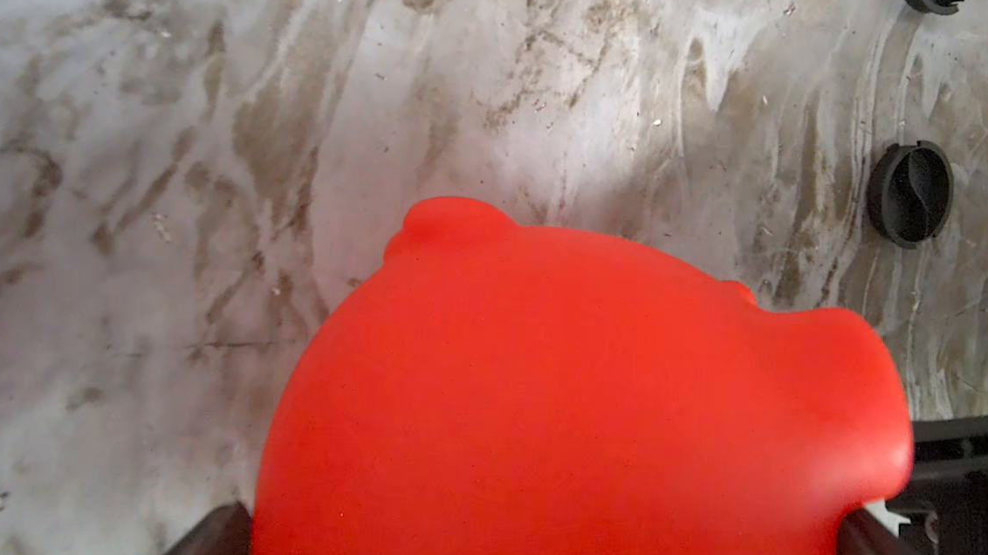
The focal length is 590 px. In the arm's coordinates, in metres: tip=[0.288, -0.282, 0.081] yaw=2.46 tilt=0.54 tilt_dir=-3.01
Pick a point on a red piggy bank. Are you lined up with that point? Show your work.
Red piggy bank: at (573, 453)
Where the gripper would land: (543, 532)
Offset right in the picture: about -0.003 m
Offset up in the picture: about 0.021 m
Picture right, in the arm's axes = (cos(yaw), sin(yaw)) = (cos(2.46), sin(2.46)) = (-0.777, 0.630)
Picture up, in the arm's axes = (-sin(yaw), cos(yaw)) = (-0.630, -0.777)
Move = offset right * picture right + offset up * picture up = -0.003 * (-0.777, 0.630) + 0.021 * (-0.630, -0.777) = (-0.011, -0.018) m
Target = tip + move = (0.288, -0.282) + (-0.011, -0.018) = (0.277, -0.300) m
Distance to move = sqrt((-0.011)^2 + (-0.018)^2) = 0.021 m
Lined up (within 0.02 m)? 0.021 >= 0.02, so no
